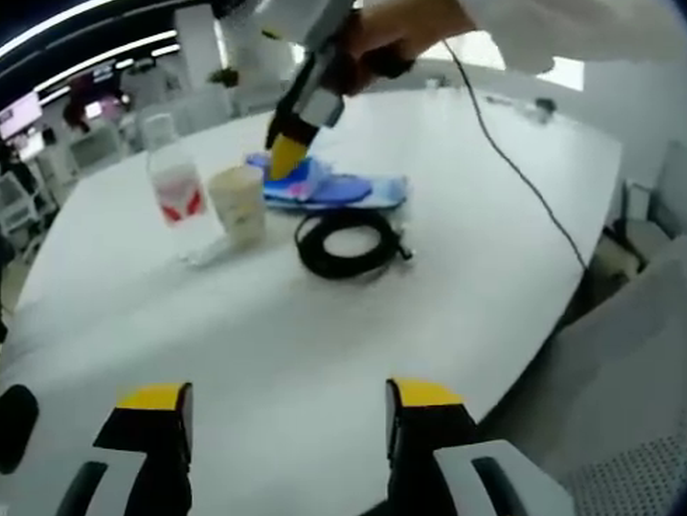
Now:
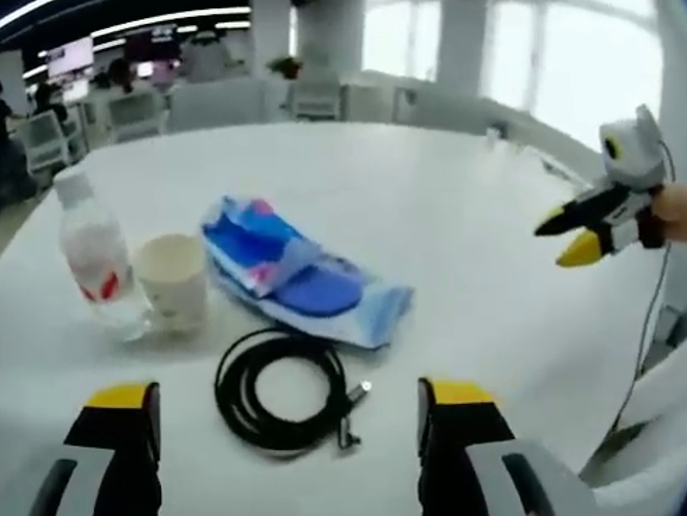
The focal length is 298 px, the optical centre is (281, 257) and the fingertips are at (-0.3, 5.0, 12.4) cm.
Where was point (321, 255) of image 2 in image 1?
[331, 175]
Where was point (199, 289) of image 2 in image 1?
[260, 201]
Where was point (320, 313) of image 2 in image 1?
[349, 200]
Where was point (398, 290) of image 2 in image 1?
[397, 178]
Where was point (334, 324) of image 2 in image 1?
[362, 203]
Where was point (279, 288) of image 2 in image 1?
[313, 194]
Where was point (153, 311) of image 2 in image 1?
[224, 231]
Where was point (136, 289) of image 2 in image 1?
[209, 212]
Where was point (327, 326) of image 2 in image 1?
[358, 204]
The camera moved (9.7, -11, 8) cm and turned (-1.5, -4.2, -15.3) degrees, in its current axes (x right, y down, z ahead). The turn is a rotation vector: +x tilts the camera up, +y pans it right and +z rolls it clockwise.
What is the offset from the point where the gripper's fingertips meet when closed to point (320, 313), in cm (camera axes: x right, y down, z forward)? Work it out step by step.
Match in image 1: (349, 200)
Lens distortion: small
Corrected for the turn = (349, 200) rotated by (1.5, 4.2, 15.3) degrees = (387, 214)
Parallax in y = 214 - 313 = -99 px
Pixels from centre = 214 - 257 = -43 px
Depth = (focal length · move down - pixels from centre · move ahead) / parallax = (298 · (-11) - (-43) · 8) / (-99) = (-3278 - (-344)) / (-99) = -2934 / (-99) = 29.6 cm
Right of the camera ≈ 4.0 cm
Down from the camera ≈ 5.7 cm
Offset = (right, down, depth) - fingertips = (4.0, 5.7, 29.6) - (-0.3, 5.0, 12.4) = (4.3, 0.7, 17.2) cm
Between the fingers? no
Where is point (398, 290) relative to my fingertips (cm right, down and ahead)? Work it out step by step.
Match in image 1: (397, 178)
Lens distortion: too large to triangulate
Depth by eye ≈ 30.9 cm
Right of the camera ≈ 12.9 cm
Down from the camera ≈ 3.7 cm
Offset = (right, down, depth) - fingertips = (12.9, 3.7, 30.9) - (-0.3, 5.0, 12.4) = (13.2, -1.3, 18.5) cm
Between the fingers? no
